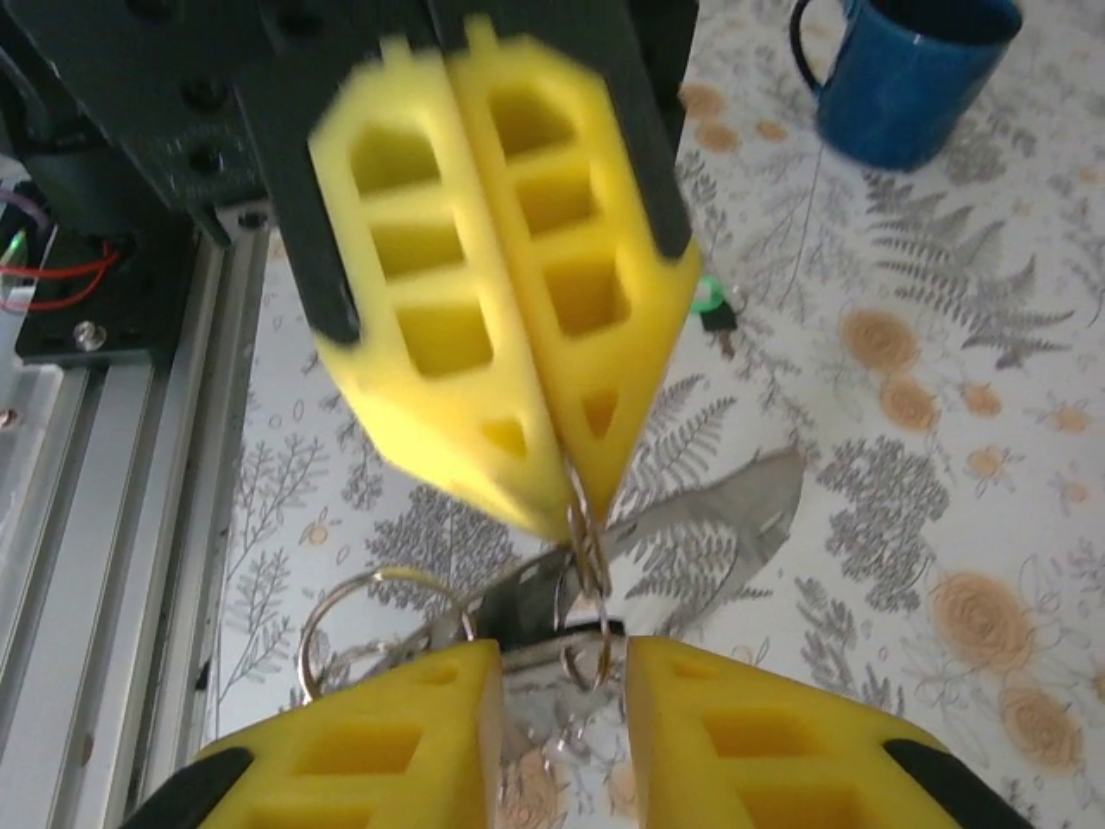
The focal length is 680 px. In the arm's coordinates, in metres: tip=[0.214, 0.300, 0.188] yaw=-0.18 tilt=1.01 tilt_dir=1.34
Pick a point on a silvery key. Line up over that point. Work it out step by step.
Silvery key: pixel (591, 562)
Where the gripper would land: (527, 779)
Error right in the image ~ 0.003 m
Error up in the image ~ 0.012 m
Image right, in the arm's axes = (cos(yaw), sin(yaw)) = (cos(-0.18), sin(-0.18)) = (0.984, -0.179)
Image up, in the arm's axes = (-sin(yaw), cos(yaw)) = (0.179, 0.984)
Move = error right * image right + error up * image up = 0.003 * (0.984, -0.179) + 0.012 * (0.179, 0.984) = (0.005, 0.011) m
Target = tip + move = (0.214, 0.300) + (0.005, 0.011) = (0.219, 0.311) m
Length of the move = sqrt(0.005**2 + 0.011**2) = 0.012 m
Lined up before moving (within 0.02 m)? 0.012 < 0.02, so yes
